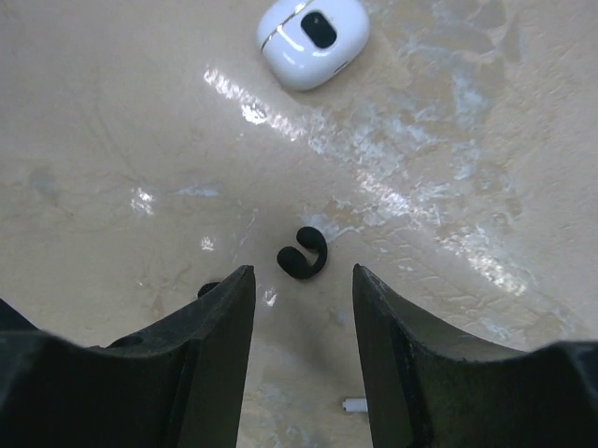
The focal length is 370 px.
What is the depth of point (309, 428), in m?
0.195
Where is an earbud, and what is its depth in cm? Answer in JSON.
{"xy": [291, 260], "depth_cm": 18.7}
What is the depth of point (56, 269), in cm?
20.8
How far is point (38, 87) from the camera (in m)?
0.210
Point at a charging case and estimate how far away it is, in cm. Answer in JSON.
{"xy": [310, 39], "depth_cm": 17.2}
